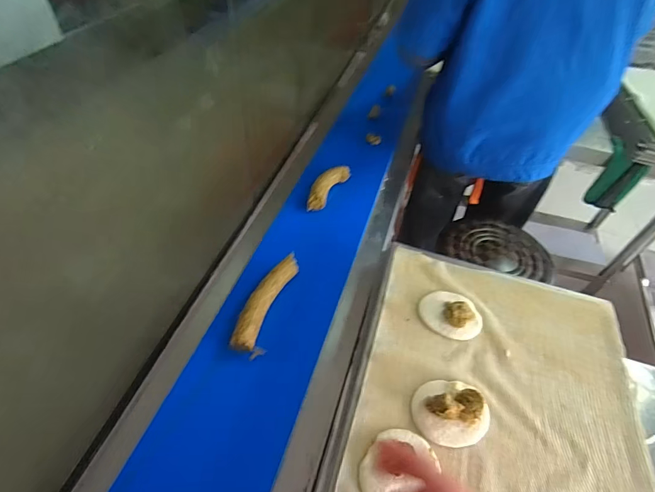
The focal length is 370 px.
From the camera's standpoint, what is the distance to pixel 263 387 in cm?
59.5

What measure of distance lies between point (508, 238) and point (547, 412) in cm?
65.8

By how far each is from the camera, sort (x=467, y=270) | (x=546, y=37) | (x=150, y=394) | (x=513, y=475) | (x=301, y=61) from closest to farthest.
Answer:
(x=513, y=475) < (x=150, y=394) < (x=467, y=270) < (x=546, y=37) < (x=301, y=61)

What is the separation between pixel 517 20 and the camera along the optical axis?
758mm

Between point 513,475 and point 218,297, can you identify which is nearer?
point 513,475

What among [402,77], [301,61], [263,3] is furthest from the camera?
[301,61]

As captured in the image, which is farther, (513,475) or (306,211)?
(306,211)

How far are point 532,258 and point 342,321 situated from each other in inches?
25.92

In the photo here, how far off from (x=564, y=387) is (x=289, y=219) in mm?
581

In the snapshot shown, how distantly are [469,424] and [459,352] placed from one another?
109 millimetres

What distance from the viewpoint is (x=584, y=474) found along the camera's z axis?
1.557 ft

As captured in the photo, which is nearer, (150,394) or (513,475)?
(513,475)

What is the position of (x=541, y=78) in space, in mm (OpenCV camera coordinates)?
(469, -366, 811)

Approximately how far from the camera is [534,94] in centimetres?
83.1

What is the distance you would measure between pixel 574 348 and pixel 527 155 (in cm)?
49.6

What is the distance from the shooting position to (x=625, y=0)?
725mm

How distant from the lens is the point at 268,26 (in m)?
2.308

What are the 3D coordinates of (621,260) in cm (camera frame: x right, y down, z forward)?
(122.2, 5.9, 153.3)

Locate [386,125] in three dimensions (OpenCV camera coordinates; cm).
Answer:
(17.7, -35.9, 110.5)

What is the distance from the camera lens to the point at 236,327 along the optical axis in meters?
0.612

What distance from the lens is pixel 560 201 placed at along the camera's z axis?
1.925 meters

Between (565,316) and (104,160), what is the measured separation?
2.922 feet

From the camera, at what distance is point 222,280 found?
739mm
